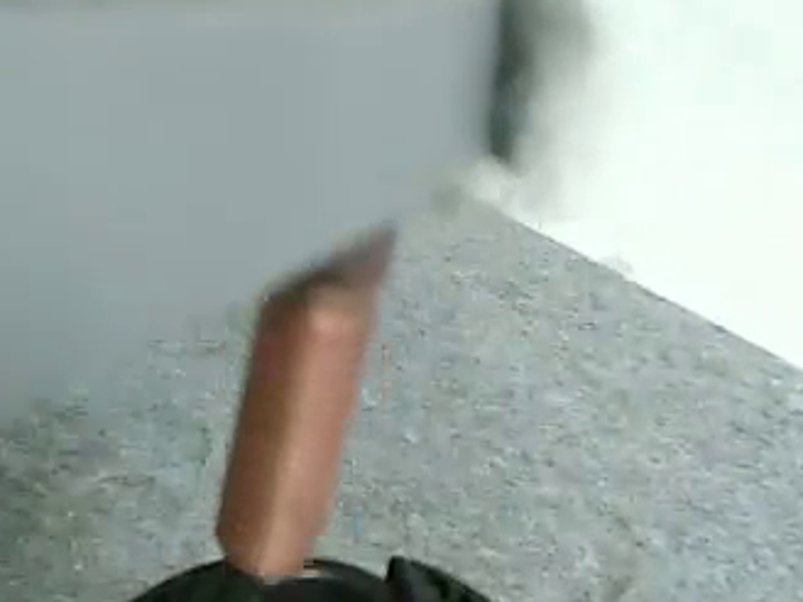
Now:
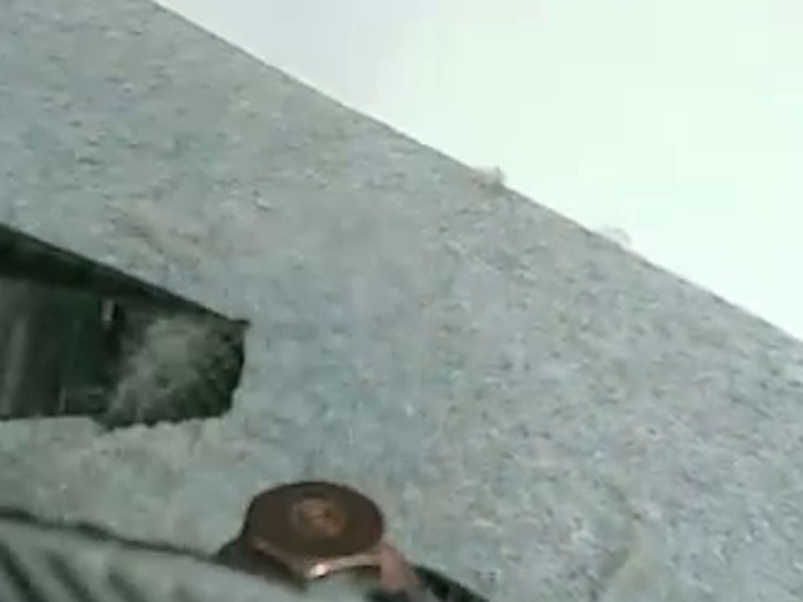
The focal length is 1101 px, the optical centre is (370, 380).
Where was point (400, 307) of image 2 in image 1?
[404, 335]
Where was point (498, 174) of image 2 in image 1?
[501, 205]
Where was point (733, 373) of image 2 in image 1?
[736, 402]
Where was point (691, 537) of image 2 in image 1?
[695, 565]
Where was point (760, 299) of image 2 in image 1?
[761, 329]
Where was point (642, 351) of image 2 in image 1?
[645, 380]
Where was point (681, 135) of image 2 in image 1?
[682, 167]
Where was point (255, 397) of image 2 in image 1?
hidden
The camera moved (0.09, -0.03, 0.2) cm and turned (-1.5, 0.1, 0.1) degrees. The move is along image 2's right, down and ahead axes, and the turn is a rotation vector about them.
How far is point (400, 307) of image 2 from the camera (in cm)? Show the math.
Match in image 1: (404, 335)
Lens distortion: small
Corrected for the turn = (404, 335) rotated by (1.5, -0.1, -0.1) degrees = (402, 306)
Disparity in x = 402 − 400 = 2 px, too small to triangulate
Depth ≈ 40.2 cm
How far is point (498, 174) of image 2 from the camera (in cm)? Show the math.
Match in image 1: (501, 205)
Lens distortion: small
Corrected for the turn = (501, 205) rotated by (1.5, -0.1, -0.1) degrees = (499, 175)
Disparity in x = 499 − 498 = 1 px, too small to triangulate
Depth ≈ 50.8 cm
